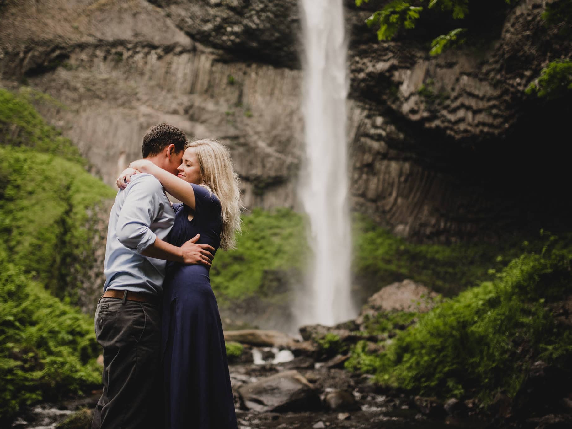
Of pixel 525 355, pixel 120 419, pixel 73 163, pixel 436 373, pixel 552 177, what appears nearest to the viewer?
pixel 120 419

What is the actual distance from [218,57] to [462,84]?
46.0ft

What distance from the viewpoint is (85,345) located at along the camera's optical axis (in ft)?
26.3

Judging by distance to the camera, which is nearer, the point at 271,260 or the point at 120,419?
the point at 120,419

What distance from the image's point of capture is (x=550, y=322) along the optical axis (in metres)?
5.81

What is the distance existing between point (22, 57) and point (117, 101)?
15.9 ft

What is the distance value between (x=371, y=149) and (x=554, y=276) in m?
18.8

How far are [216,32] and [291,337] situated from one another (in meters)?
18.4

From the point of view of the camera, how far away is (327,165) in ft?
82.8

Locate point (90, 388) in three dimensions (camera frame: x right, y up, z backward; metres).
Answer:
(-3.43, -3.06, -7.38)

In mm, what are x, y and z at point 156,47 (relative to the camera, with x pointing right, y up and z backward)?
(-7476, 9614, -24178)

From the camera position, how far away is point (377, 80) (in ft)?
76.8

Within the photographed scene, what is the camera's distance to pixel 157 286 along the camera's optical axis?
268 cm

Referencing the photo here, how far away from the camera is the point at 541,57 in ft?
57.7

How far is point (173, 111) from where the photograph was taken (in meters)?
23.6

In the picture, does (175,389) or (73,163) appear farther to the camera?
(73,163)

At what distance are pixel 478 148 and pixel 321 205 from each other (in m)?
8.89

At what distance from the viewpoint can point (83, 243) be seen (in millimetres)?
12624

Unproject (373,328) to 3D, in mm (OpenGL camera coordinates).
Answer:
(2746, -3594, -13151)

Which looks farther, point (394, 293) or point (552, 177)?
point (552, 177)

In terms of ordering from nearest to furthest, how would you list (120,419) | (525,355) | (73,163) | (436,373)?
(120,419), (525,355), (436,373), (73,163)

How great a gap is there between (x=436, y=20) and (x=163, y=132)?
22770mm

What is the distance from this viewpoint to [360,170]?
83.1ft
